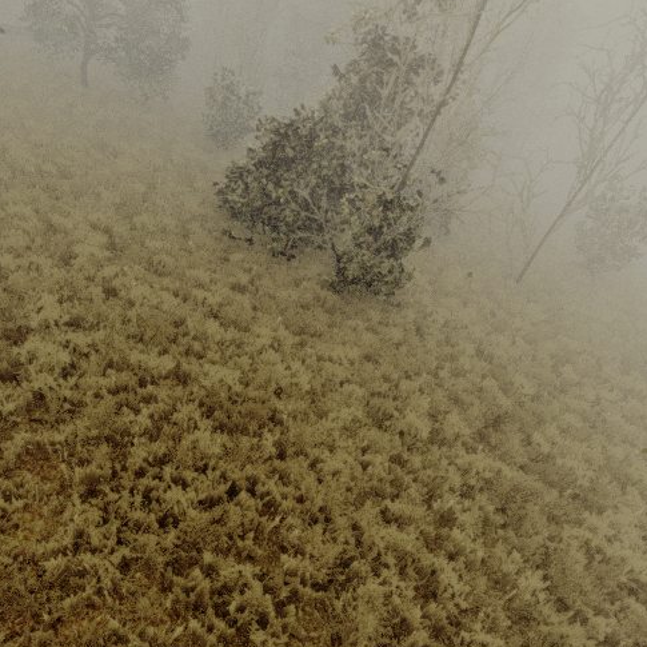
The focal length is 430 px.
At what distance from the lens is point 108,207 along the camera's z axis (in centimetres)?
1171

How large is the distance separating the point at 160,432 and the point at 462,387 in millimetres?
6178

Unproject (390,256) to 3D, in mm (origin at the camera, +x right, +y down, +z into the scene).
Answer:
(1618, -1613, 11080)

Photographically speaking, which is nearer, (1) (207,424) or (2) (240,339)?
(1) (207,424)

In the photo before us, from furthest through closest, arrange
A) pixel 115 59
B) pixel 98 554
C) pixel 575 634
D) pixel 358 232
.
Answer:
1. pixel 115 59
2. pixel 358 232
3. pixel 575 634
4. pixel 98 554

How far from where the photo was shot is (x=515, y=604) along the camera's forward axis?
5485 millimetres

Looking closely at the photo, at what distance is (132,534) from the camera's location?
441 cm

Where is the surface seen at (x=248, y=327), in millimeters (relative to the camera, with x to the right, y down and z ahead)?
(-1603, 114, 8925)

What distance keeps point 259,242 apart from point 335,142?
11.6 ft

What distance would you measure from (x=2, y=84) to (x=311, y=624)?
22.7 meters

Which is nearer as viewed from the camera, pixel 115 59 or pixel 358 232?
pixel 358 232

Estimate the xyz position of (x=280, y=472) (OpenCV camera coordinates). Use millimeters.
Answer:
(-648, 2237, 6137)

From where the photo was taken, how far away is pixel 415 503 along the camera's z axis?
6504mm

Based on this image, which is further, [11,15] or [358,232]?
[11,15]

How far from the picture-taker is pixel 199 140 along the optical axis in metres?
21.9

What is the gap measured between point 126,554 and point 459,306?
37.7 ft

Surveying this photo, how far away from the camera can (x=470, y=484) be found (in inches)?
287

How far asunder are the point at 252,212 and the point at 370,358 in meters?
6.59

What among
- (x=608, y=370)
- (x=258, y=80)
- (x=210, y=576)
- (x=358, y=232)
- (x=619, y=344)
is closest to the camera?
(x=210, y=576)

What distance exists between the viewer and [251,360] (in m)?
7.97

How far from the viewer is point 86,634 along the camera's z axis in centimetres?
349

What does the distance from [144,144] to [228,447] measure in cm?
1565

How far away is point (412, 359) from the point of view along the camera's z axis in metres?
9.55
